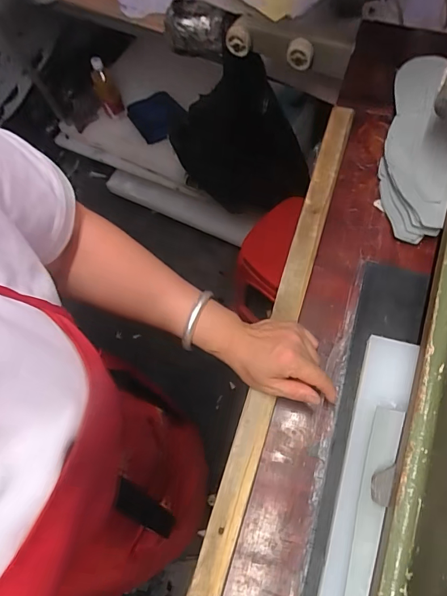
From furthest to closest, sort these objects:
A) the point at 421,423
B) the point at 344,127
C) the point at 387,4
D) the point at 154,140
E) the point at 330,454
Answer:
the point at 154,140, the point at 387,4, the point at 344,127, the point at 330,454, the point at 421,423

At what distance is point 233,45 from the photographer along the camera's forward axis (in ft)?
2.456

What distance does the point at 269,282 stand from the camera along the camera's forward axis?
3.464 feet

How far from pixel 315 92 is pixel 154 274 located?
0.621 meters

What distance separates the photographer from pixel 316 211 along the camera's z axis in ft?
1.694

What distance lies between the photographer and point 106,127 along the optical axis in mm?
1458

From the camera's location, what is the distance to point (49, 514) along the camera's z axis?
0.819ft

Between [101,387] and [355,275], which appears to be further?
[355,275]

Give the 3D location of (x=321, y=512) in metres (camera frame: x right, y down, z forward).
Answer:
(0.103, 0.225, 0.387)

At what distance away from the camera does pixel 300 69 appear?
0.744 meters

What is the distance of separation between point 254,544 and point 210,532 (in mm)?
49

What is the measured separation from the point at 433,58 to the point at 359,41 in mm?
135

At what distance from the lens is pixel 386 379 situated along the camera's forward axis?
0.416m

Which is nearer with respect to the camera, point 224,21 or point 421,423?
point 421,423

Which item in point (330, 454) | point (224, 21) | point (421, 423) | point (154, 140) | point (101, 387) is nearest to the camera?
point (101, 387)

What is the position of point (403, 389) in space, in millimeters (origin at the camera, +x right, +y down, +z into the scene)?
(197, 101, 406)

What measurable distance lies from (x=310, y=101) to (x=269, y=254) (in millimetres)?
517

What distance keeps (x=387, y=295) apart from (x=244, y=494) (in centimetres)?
28.8

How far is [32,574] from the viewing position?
0.789ft

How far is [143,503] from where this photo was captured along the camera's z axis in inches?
18.84

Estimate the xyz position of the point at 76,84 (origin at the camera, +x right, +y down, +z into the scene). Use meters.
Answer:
(-0.450, -0.668, 1.469)

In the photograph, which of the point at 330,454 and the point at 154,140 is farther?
the point at 154,140

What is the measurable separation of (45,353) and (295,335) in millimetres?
238
